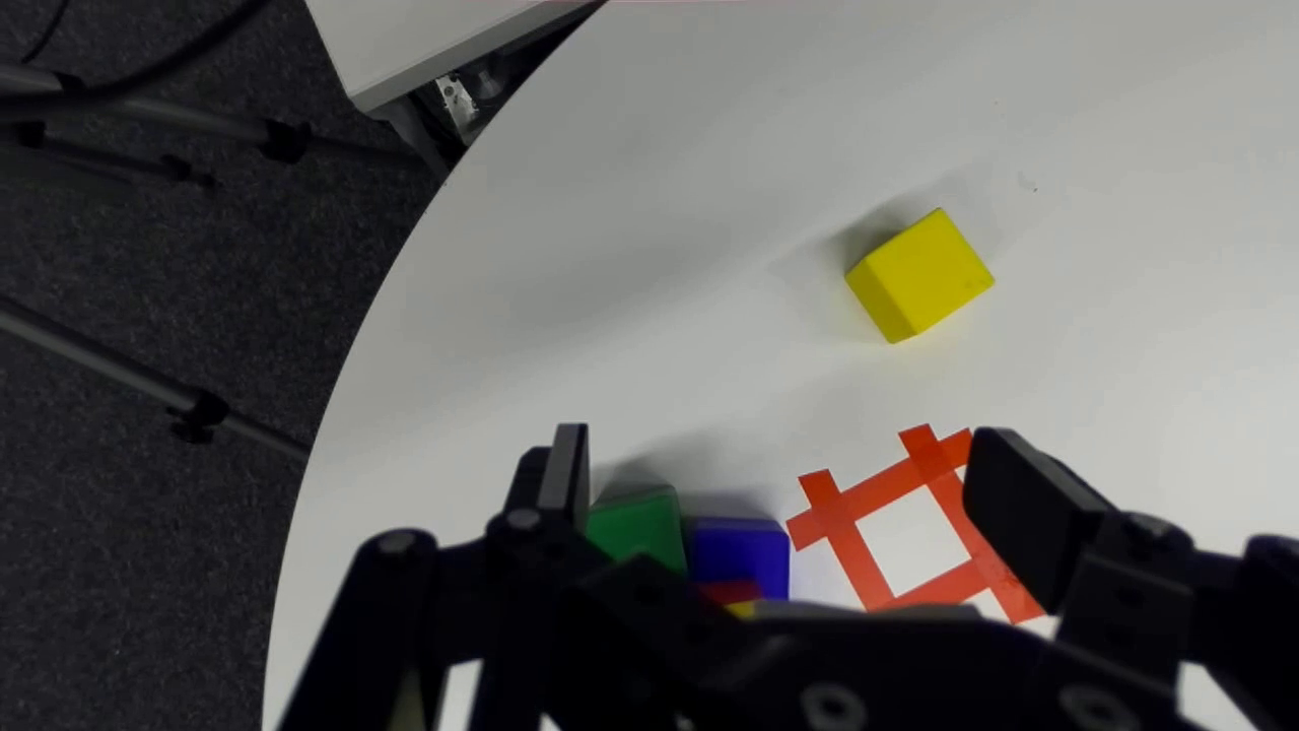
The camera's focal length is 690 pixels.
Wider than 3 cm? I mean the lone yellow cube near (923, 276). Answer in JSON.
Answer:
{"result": true}
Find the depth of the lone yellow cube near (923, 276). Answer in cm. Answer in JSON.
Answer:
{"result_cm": 36.2}
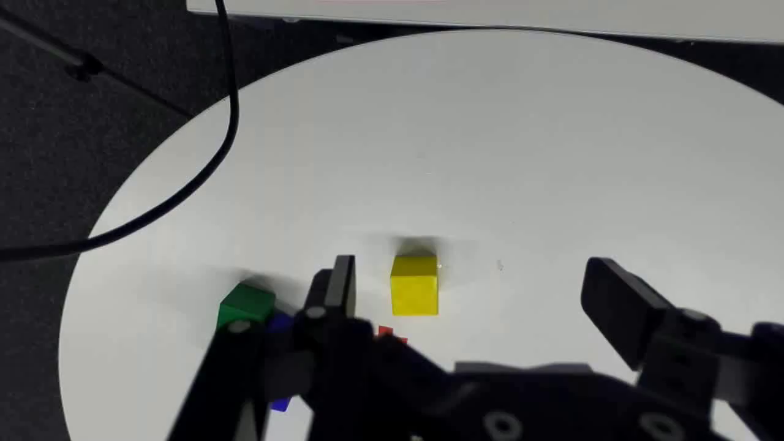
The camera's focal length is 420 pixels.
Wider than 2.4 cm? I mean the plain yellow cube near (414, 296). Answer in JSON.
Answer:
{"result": true}
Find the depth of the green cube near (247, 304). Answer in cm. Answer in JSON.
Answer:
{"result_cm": 49.4}
